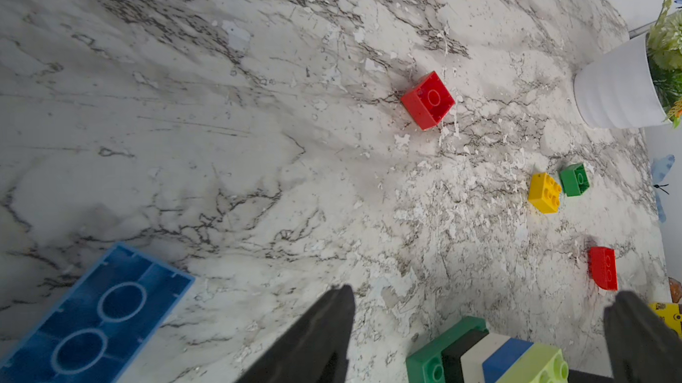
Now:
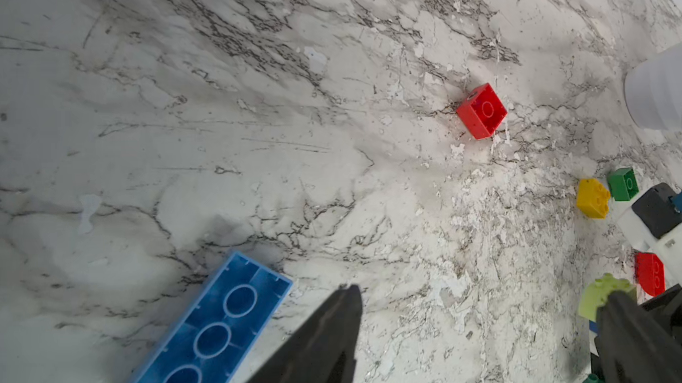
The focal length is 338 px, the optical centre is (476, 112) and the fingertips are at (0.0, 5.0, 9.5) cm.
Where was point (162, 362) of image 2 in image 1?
[7, 380]
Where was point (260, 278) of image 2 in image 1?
[152, 275]
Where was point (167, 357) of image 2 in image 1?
[14, 374]
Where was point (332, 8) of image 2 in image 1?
out of view
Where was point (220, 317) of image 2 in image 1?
[92, 322]
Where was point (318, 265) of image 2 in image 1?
[233, 263]
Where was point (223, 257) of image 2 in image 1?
[103, 253]
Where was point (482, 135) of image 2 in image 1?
[428, 125]
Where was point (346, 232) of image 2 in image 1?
[269, 225]
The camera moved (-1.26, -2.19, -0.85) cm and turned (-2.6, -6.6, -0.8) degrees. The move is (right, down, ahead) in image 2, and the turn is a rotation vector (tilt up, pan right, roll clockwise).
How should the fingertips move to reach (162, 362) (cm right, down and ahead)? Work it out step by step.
In image 1: (7, 380)
Lens distortion: small, but non-square pixels can throw off triangulation
Estimated depth ≈ 14.1 cm
Right of the camera ≈ -13.2 cm
Down from the camera ≈ 9.8 cm
Offset = (right, down, depth) - fingertips = (-13.2, 9.8, 14.1) - (0.0, 5.0, 9.5) = (-13.2, 4.8, 4.6) cm
Between the fingers? no
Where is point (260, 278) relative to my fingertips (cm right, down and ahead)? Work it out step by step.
In image 1: (152, 275)
Lens distortion: small
Corrected for the turn = (152, 275) rotated by (2.6, 6.6, 0.8) degrees = (223, 239)
Disparity in y = 239 - 278 = -39 px
Pixels from centre = 239 - 112 = 127 px
Depth = (focal length * move down - pixels from centre * move ahead) / disparity = (338 * (-2.19) - 127 * (-0.85)) / (-39) = (-740.22 - (-107.95)) / (-39) = -632.27 / (-39) = 16.2 cm
Right of the camera ≈ -10.4 cm
Down from the camera ≈ 7.5 cm
Offset = (right, down, depth) - fingertips = (-10.4, 7.5, 16.2) - (0.0, 5.0, 9.5) = (-10.4, 2.5, 6.7) cm
Between the fingers? no
